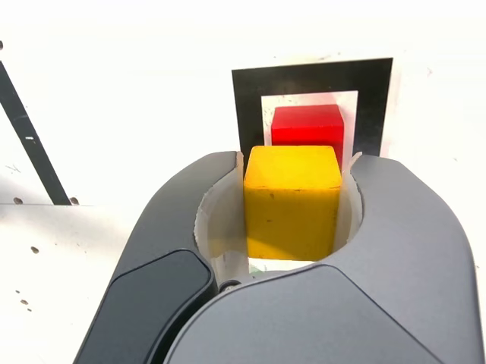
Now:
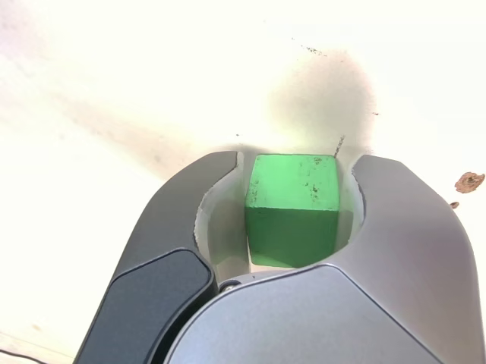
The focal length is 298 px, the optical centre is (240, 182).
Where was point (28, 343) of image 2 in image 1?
out of view
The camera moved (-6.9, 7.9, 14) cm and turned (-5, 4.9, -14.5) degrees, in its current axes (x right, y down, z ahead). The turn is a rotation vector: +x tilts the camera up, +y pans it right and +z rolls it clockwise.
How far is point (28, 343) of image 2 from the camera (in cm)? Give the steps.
Same point in image 1: out of view, so can't triangulate
Estimated depth ≈ 39.0 cm
